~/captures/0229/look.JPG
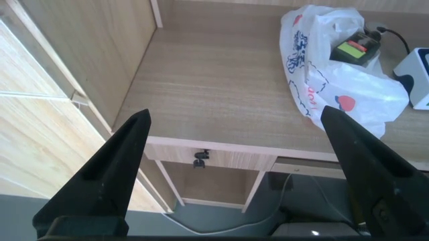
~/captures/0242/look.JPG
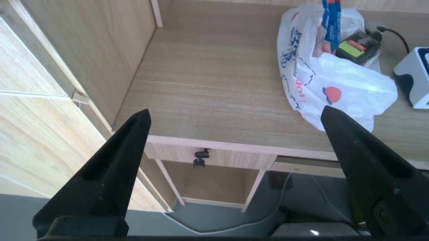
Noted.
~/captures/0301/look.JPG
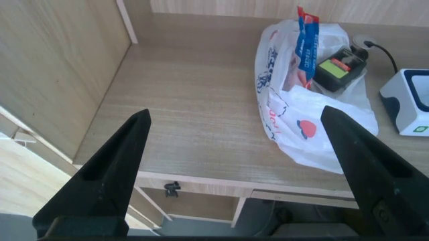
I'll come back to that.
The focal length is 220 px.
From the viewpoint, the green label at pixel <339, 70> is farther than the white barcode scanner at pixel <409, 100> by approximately 64 mm.
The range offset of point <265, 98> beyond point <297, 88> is 78 mm.
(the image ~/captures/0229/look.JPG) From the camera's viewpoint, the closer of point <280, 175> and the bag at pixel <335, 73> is the bag at pixel <335, 73>.
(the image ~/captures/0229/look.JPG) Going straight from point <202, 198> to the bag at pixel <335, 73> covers 726 mm.
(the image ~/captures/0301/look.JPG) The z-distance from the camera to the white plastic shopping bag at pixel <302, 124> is 307 mm.
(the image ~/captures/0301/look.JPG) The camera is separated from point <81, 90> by 377 mm.
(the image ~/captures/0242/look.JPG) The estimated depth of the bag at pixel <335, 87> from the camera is 329 mm.
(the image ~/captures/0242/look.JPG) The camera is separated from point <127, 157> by 98 mm.
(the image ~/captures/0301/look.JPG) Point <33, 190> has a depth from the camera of 491 mm.
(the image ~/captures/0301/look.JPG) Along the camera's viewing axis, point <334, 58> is 457 mm out.
